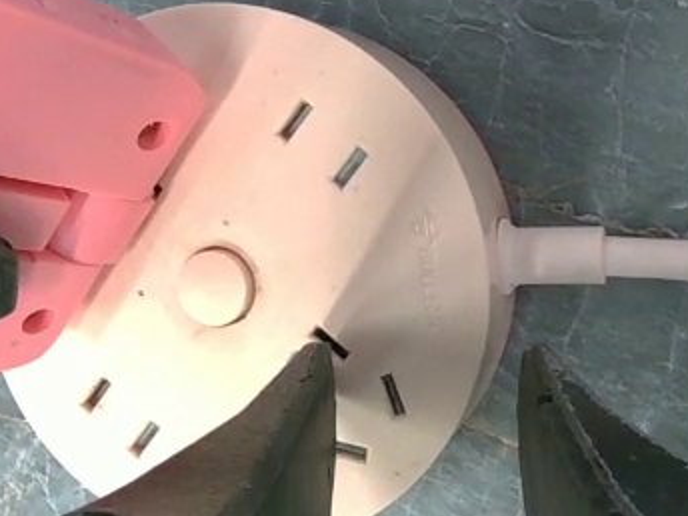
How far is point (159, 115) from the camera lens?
0.140 meters

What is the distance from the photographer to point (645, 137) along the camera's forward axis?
156mm

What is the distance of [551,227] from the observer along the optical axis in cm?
15.6

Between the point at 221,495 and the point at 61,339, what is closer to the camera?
the point at 221,495

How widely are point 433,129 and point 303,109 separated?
23 millimetres

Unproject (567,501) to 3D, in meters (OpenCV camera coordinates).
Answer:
(0.023, 0.025, 0.088)

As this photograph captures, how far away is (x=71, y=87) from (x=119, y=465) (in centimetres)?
7.9

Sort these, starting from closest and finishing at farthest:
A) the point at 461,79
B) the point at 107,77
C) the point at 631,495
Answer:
the point at 631,495 → the point at 107,77 → the point at 461,79

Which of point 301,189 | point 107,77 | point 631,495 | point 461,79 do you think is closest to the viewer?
point 631,495

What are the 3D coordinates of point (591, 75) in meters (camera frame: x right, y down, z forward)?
(0.047, -0.035, 0.160)

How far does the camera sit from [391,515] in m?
0.185

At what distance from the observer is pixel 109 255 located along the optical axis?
0.152 m

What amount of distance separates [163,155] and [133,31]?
0.021 meters

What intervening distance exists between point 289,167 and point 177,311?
35 mm

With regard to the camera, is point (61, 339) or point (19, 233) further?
point (61, 339)

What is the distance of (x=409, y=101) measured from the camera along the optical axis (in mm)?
145

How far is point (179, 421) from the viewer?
0.166 meters

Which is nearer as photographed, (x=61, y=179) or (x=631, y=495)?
(x=631, y=495)

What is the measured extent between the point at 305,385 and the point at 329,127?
4.8cm

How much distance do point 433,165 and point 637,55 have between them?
47 millimetres

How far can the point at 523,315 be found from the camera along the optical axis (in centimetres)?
16.8

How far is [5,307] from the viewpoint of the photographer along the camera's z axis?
0.139 metres

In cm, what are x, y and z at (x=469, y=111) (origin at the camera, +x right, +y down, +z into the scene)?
(2.5, -2.9, 17.2)
